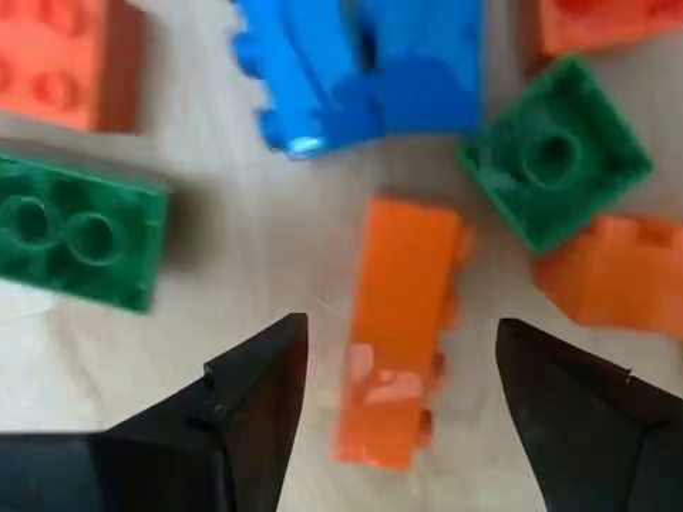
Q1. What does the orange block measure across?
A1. ~0.019 meters.

